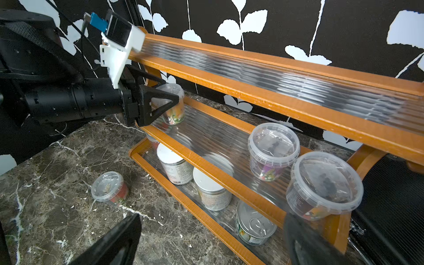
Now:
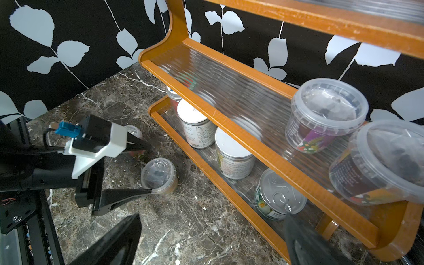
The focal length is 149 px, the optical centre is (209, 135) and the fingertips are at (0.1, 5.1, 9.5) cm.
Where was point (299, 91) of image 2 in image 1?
[252, 134]
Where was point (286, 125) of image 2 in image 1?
[249, 159]
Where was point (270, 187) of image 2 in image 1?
[246, 214]
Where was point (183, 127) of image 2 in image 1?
[164, 167]
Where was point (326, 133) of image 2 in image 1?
[274, 166]
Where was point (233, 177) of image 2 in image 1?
[214, 209]
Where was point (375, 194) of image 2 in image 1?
[315, 211]
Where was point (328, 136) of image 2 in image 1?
[277, 168]
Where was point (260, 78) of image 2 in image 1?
[228, 119]
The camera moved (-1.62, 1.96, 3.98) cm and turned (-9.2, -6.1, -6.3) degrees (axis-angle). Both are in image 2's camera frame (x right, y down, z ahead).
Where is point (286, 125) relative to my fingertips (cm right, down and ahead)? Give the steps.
In image 1: (249, 159)
Lens distortion: small
Corrected for the turn = (249, 159) rotated by (9.2, 6.1, 6.3) degrees = (264, 140)
Disparity in x = 264 − 286 = -22 px
Pixels from centre = 264 − 209 = 55 px
Depth = (focal length × move right − pixels from centre × move ahead) / disparity = (149 × (-1.62) − 55 × 3.98) / (-22) = (-241.38 − 218.9) / (-22) = -460.28 / (-22) = 20.9 cm
Right of the camera = (x − centre x) × depth / focal length = (286 − 209) × 20.9 / 149 = 10.8 cm
Down from the camera = (y − centre y) × depth / focal length = (125 − 135) × 20.9 / 149 = -1.4 cm
From the fingertips = (right, down, depth) − fingertips = (10.8, -1.4, 20.9) − (0.1, 5.1, 9.5) = (10.7, -6.5, 11.4) cm
If I closed now, would that point be between the fingertips? no
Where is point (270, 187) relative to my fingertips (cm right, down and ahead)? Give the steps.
In image 1: (246, 214)
Lens distortion: small
Corrected for the turn = (246, 214) rotated by (9.2, 6.1, 6.3) degrees = (253, 191)
Disparity in x = 253 − 270 = -17 px
Pixels from centre = 253 − 209 = 44 px
Depth = (focal length × move right − pixels from centre × move ahead) / disparity = (149 × (-1.62) − 44 × 3.98) / (-17) = (-241.38 − 175.12) / (-17) = -416.5 / (-17) = 24.5 cm
Right of the camera ≈ 9.9 cm
Down from the camera ≈ 7.9 cm
From the fingertips = (right, down, depth) − fingertips = (9.9, 7.9, 24.5) − (0.1, 5.1, 9.5) = (9.8, 2.8, 15.0) cm
If I closed now, would that point be between the fingertips? no
